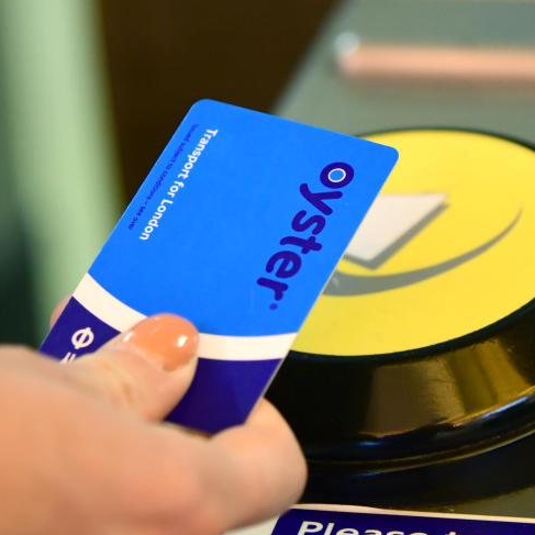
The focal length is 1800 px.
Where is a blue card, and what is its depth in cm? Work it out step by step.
Position in the image: (229, 248)
Edge pixels: (67, 360), (327, 133)
Size in the image = √((327 - 67)² + (360 - 133)²) = 345 px
Actual size ≈ 8.4 cm
Distance = focal length · actual size / size in the image = 1800 · 8.4 / 345 = 43.8 cm
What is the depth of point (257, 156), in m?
0.45
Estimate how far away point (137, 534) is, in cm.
37.5
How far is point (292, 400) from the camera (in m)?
0.44
